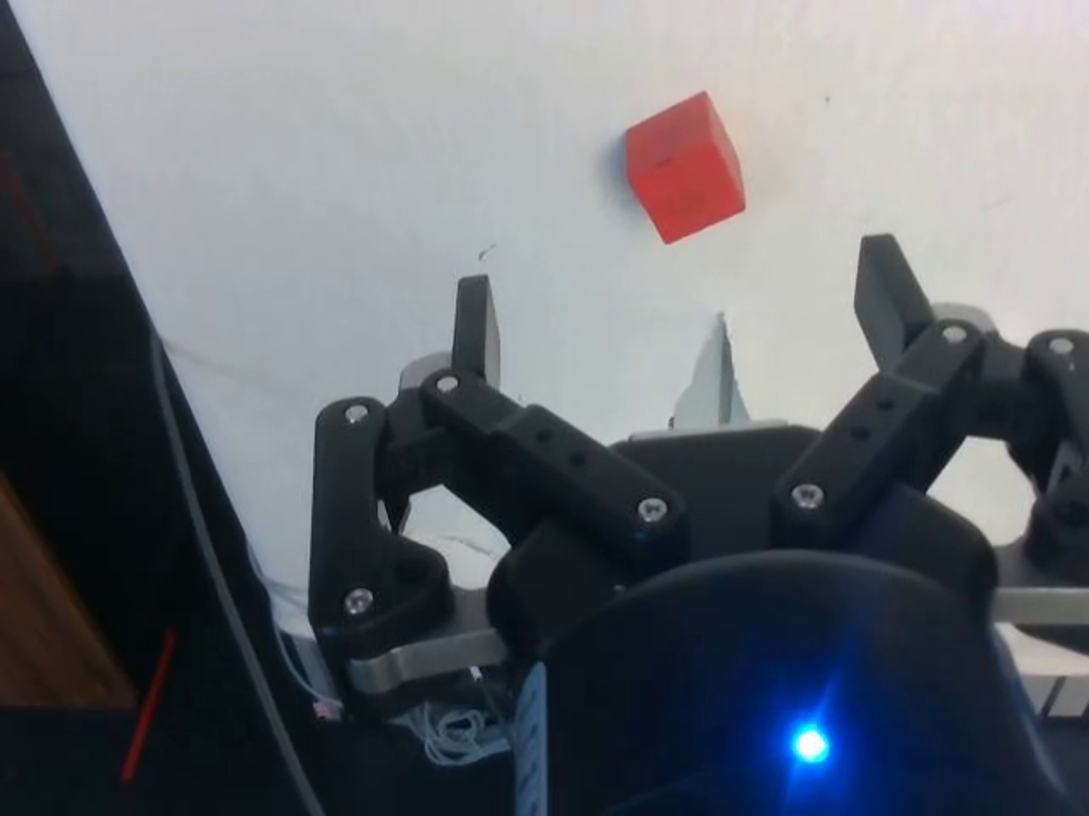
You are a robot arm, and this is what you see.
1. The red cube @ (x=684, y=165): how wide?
~5.8 cm.
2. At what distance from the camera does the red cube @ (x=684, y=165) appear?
~53.5 cm.
